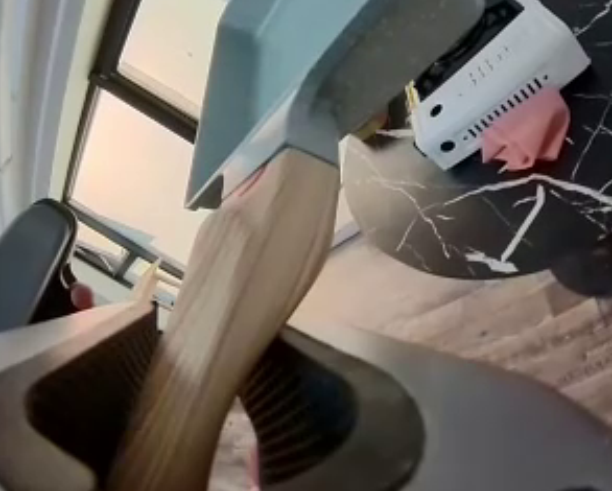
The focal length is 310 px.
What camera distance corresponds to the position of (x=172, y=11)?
110.9cm

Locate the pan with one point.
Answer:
(326, 15)

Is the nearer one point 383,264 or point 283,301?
point 283,301

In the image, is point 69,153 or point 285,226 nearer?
point 285,226

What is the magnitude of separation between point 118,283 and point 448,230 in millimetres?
3762

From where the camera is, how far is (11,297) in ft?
0.332

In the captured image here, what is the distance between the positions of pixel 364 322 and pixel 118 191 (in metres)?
2.009

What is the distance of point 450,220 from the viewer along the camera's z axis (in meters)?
0.462

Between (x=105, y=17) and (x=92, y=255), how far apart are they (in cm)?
276.7

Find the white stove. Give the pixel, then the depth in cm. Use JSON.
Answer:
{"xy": [489, 69], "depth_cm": 37.3}

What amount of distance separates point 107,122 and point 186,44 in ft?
2.686

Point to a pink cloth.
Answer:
[535, 128]

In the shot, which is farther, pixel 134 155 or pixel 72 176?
pixel 72 176

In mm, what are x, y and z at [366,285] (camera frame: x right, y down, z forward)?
(283, 187, 1574)

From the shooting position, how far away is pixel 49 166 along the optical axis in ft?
5.340

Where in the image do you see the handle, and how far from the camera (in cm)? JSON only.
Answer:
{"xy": [209, 360], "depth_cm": 7.6}

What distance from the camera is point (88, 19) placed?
101.7cm

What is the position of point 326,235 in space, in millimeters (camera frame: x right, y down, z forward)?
(5, -3, 86)

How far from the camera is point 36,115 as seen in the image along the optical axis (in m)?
1.288

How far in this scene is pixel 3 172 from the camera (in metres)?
1.461

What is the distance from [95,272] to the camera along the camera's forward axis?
3201mm
